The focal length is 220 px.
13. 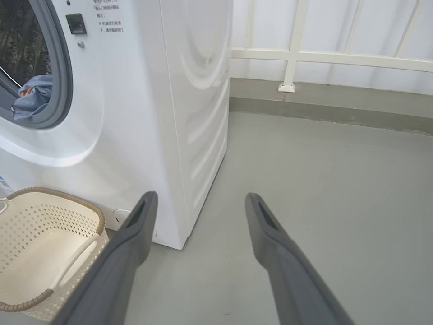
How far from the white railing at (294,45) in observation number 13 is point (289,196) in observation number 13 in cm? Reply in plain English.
I get 59.9 cm.
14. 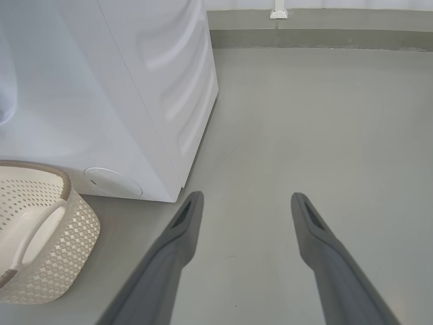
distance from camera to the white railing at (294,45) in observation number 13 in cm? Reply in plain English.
The camera is 85.8 cm from the white railing at (294,45) in observation number 13.
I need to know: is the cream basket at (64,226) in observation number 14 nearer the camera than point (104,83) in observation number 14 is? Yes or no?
No
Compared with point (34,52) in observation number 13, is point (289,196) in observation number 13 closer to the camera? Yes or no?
No
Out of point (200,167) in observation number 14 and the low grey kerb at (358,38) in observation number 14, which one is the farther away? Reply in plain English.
The low grey kerb at (358,38) in observation number 14 is the more distant one.
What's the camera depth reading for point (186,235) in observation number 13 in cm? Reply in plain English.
Estimated at 48.0 cm.
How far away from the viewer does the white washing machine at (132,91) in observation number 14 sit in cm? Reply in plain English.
About 29.5 cm.
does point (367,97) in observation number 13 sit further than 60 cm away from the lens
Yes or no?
Yes
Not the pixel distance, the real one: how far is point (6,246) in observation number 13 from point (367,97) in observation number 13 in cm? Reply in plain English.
Straight line: 128.9 cm.
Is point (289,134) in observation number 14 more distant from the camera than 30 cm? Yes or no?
Yes
